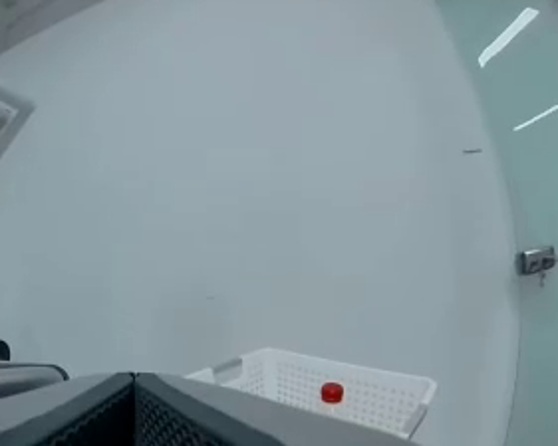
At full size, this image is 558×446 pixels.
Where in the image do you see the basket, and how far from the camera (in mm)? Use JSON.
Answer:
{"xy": [292, 379], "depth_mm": 636}

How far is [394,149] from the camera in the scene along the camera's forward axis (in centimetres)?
115.4

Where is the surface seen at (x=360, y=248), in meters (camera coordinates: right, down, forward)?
(0.282, 0.087, 1.115)

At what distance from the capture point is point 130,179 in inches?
42.44

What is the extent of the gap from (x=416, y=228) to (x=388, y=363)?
470 millimetres

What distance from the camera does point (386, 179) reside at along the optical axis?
44.95 inches

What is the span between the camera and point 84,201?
1056mm

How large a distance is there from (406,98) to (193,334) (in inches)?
46.55

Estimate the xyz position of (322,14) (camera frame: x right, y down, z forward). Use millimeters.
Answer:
(242, -841, 1187)

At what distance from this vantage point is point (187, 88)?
1124mm

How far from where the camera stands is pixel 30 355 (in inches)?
38.48

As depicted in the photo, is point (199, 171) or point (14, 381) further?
point (199, 171)

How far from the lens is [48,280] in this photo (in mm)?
1015

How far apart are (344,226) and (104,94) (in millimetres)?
1119

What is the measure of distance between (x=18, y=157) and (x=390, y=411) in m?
1.650

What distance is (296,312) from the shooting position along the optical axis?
3.551 ft

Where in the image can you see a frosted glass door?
(539, 238)

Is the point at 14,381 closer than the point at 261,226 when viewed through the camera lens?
Yes

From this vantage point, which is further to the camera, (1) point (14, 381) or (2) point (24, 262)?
(2) point (24, 262)
